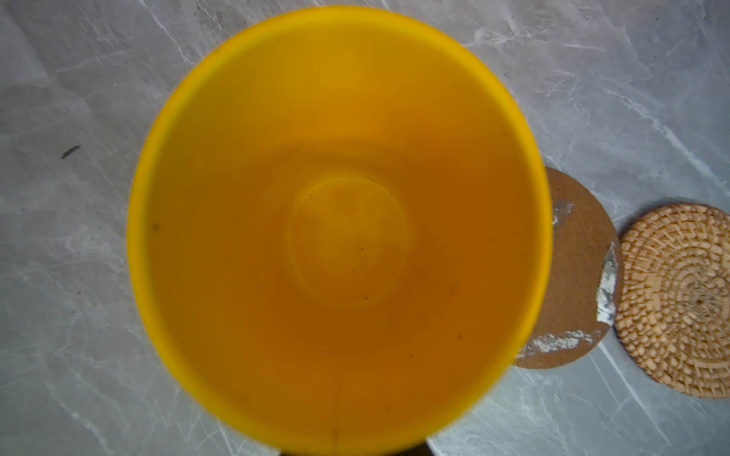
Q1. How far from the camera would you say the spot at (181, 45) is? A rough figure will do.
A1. approximately 17 centimeters

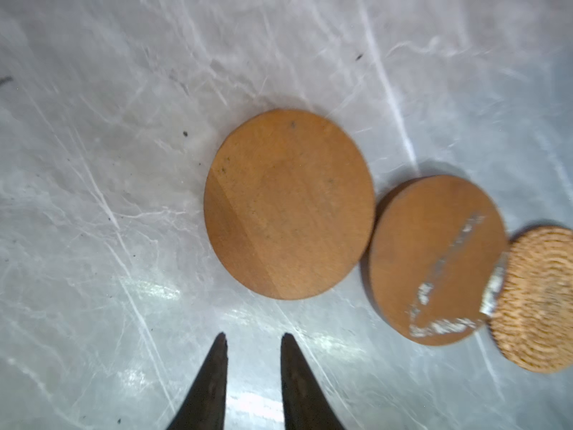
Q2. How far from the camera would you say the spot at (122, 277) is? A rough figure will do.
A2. approximately 13 centimeters

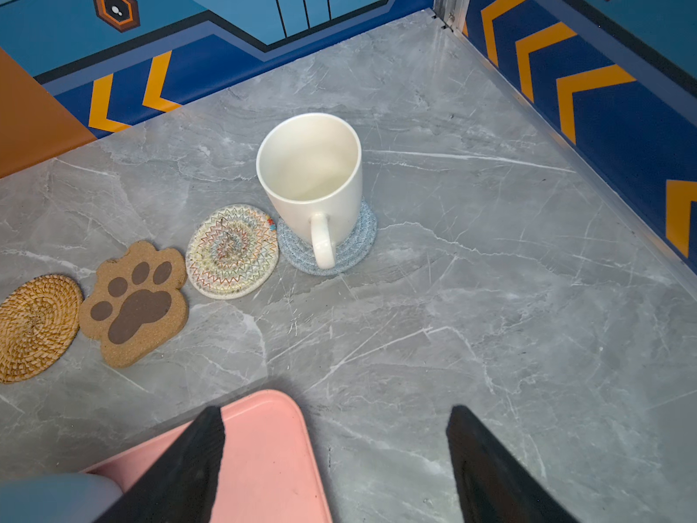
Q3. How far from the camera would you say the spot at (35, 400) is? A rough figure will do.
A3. approximately 28 centimeters

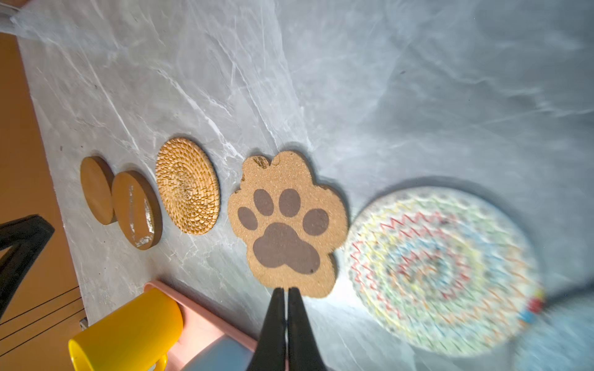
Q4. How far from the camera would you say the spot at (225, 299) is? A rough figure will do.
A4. approximately 25 centimeters

